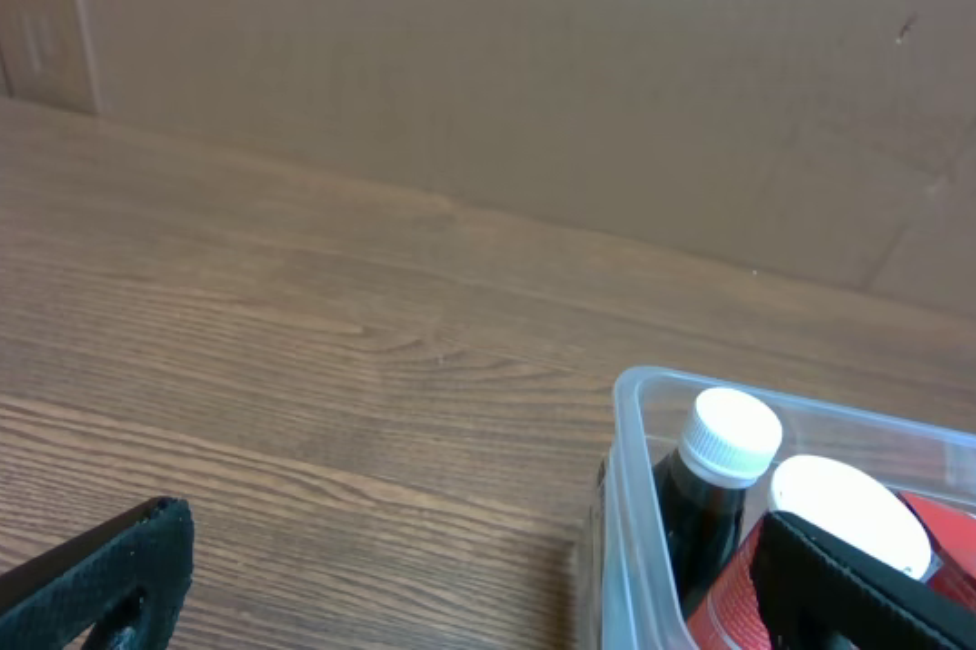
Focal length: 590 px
Question: my fingertips and the white ribbed cap located at <730, 442>: how far apart?
Answer: About 12.6 centimetres

